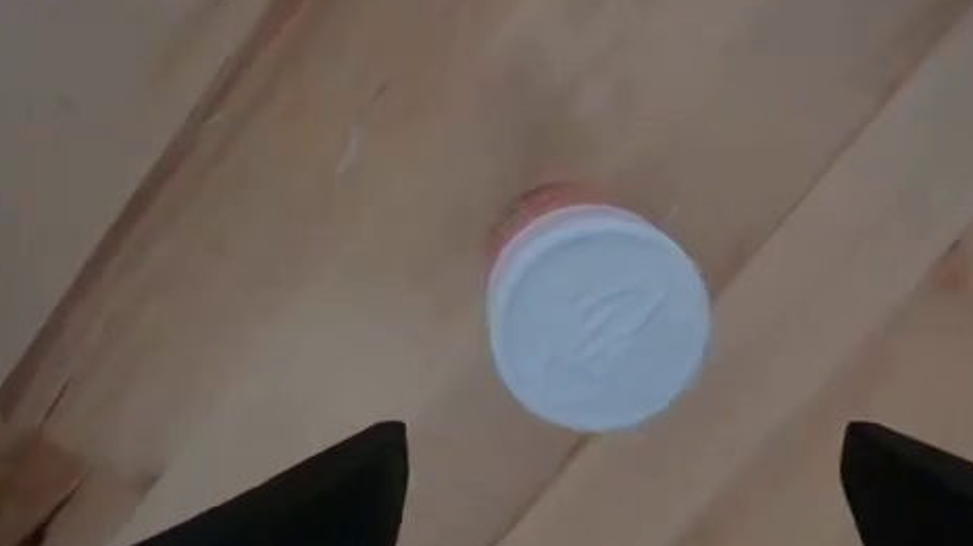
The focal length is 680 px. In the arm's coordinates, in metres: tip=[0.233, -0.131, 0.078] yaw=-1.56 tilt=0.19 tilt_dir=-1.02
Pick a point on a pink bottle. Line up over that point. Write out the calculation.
Pink bottle: at (596, 315)
Where the gripper would land: (614, 420)
Gap right in the image ~ -0.003 m
Gap up in the image ~ 0.020 m
Image right, in the arm's axes = (cos(yaw), sin(yaw)) = (cos(-1.56), sin(-1.56)) = (0.011, -1.000)
Image up, in the arm's axes = (-sin(yaw), cos(yaw)) = (1.000, 0.011)
Move = gap right * image right + gap up * image up = -0.003 * (0.011, -1.000) + 0.020 * (1.000, 0.011) = (0.020, 0.003) m
Goal = tip + move = (0.233, -0.131) + (0.020, 0.003) = (0.253, -0.128) m
Length of the move = sqrt(0.020**2 + 0.003**2) = 0.02022 m
Already lined up (within 0.02 m)? 0.02022 >= 0.02, so no
